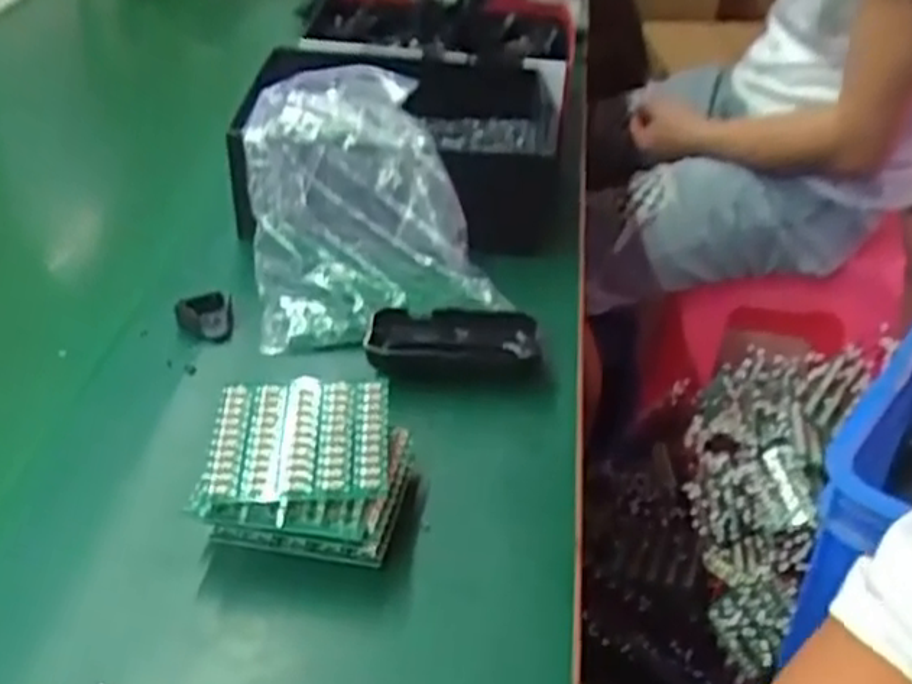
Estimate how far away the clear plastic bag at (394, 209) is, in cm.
64.8
